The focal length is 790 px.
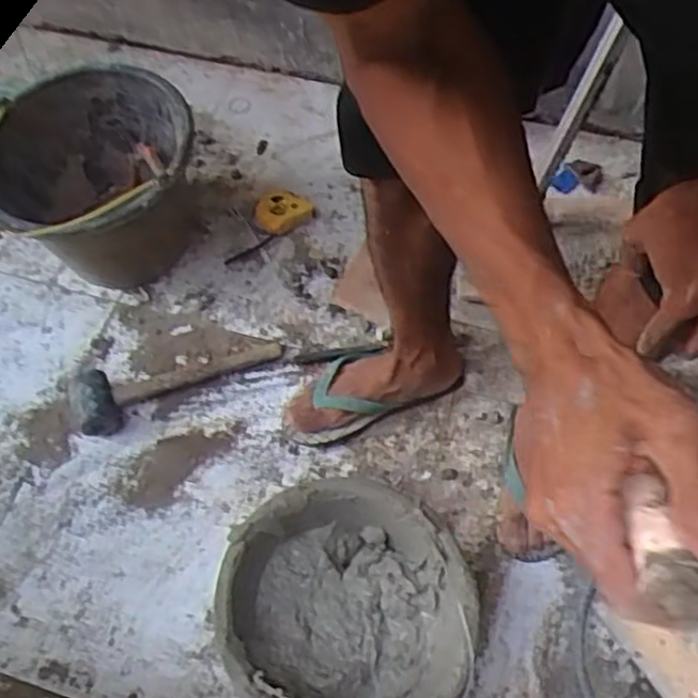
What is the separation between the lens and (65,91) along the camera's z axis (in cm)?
107.3

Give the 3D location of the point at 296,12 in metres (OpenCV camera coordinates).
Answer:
(-0.083, -0.531, 1.253)

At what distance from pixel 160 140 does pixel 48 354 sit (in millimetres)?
334

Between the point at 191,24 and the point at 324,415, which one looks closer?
the point at 324,415

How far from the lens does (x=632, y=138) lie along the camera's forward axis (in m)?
1.256

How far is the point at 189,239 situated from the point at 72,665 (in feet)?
1.941

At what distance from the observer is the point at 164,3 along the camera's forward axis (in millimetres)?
1302

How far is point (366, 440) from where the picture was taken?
1035 millimetres

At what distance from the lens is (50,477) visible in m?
1.005

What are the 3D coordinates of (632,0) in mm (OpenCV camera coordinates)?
(189, -232, 534)

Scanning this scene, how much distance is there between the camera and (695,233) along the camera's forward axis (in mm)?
562

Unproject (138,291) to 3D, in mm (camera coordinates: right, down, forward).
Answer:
(-302, -83, 1131)

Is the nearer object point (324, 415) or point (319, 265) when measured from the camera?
point (324, 415)

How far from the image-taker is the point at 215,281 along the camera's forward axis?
3.781ft

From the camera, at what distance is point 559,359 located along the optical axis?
1.254ft

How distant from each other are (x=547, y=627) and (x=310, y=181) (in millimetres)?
721

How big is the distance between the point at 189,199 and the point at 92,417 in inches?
15.05

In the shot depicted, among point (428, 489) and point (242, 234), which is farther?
point (242, 234)

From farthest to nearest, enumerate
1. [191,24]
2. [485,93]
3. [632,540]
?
[191,24] → [485,93] → [632,540]

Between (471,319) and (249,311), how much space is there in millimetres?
313

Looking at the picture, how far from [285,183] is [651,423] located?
95.7 centimetres

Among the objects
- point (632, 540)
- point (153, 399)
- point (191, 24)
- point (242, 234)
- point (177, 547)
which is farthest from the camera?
point (191, 24)

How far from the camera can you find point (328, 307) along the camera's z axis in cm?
112.6
